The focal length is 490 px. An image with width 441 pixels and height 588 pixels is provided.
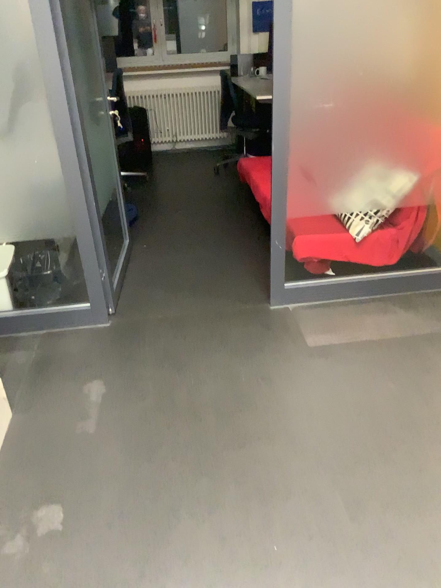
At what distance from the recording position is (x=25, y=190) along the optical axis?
2.26m

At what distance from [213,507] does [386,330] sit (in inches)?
51.8

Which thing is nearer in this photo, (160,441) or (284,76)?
(160,441)

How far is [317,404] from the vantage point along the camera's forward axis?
2.03 metres

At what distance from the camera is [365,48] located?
2156 millimetres

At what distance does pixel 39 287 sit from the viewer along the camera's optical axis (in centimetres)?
261

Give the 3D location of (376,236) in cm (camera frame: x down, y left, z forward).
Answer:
(-28, -86, 268)

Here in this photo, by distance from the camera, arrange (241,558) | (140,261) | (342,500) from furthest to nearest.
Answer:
(140,261) > (342,500) > (241,558)

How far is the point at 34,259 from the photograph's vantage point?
2586 mm

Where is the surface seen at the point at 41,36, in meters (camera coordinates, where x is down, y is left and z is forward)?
(-1.02, 0.72, 1.98)

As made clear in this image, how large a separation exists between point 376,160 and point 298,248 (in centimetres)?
61

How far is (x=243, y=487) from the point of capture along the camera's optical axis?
1690mm

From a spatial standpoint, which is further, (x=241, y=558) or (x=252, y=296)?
(x=252, y=296)

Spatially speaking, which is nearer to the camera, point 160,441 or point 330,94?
point 160,441

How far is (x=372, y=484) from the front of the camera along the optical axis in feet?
5.48

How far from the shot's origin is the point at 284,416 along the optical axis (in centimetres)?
198

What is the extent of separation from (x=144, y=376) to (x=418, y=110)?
5.95 ft

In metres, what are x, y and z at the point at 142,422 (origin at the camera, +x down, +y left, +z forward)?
(0.55, 0.31, 1.99)

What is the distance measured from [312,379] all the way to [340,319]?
0.52m

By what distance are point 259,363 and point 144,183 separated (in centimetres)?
309

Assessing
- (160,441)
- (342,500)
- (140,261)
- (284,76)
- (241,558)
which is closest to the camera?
(241,558)

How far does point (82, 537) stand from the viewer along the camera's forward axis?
155 centimetres

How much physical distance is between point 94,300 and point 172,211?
1.84 metres
